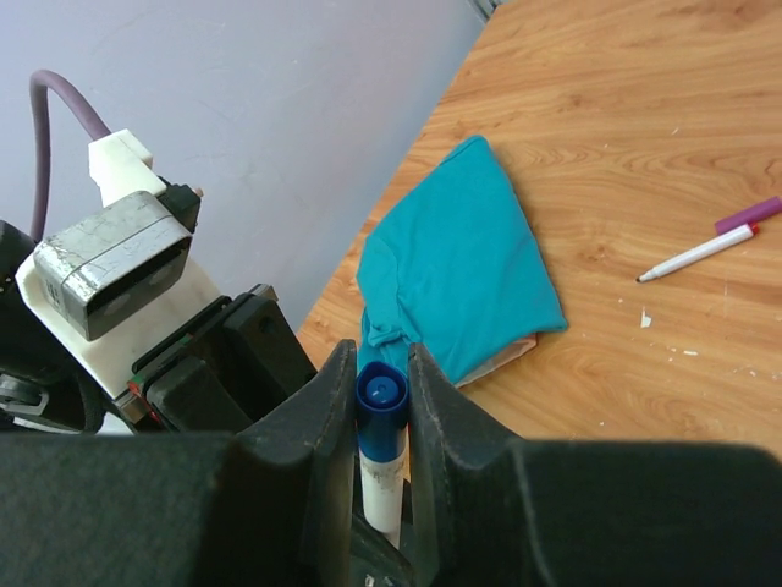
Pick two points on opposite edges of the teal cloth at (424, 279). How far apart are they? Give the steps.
True span ~ 20.9 cm
Opposite edges: (365, 309), (528, 227)
Apparent span = sqrt((528 - 365)**2 + (309 - 227)**2) = 182 px
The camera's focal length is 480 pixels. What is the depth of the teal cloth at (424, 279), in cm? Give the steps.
Distance = focal length * true span / apparent span = 480 * 20.9 / 182 = 55.1 cm
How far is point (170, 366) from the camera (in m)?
0.18
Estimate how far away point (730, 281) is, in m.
0.34
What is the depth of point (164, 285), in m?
0.18
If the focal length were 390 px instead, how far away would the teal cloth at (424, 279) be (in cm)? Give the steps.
Distance = focal length * true span / apparent span = 390 * 20.9 / 182 = 44.8 cm
